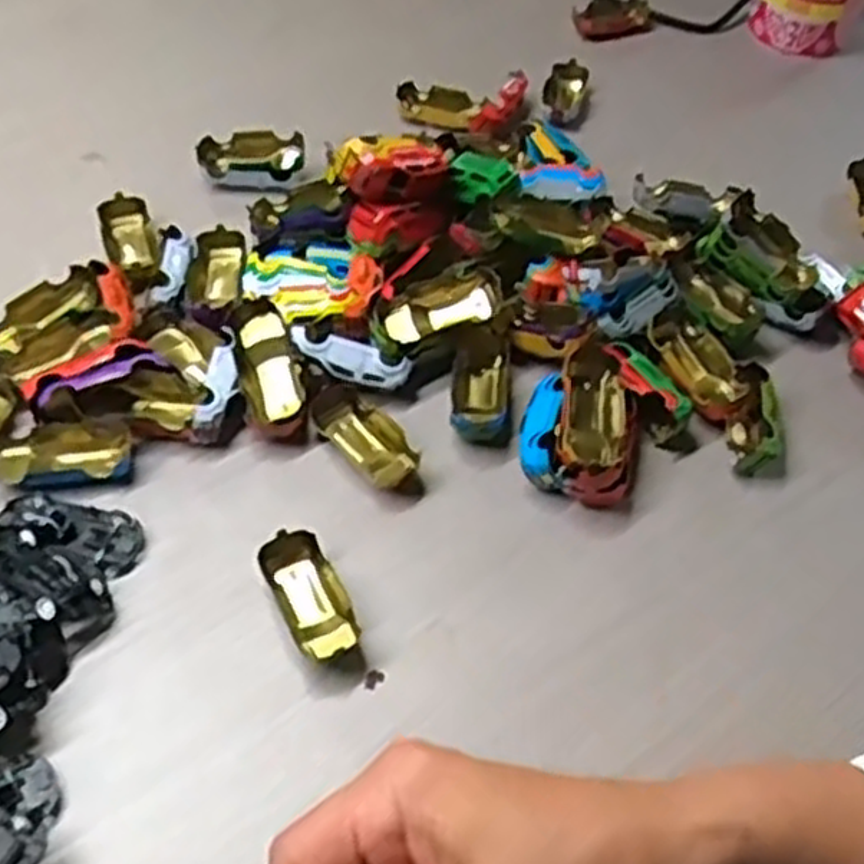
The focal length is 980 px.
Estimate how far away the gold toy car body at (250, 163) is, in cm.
60.8
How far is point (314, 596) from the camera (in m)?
0.417
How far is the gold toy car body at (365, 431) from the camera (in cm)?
48.8
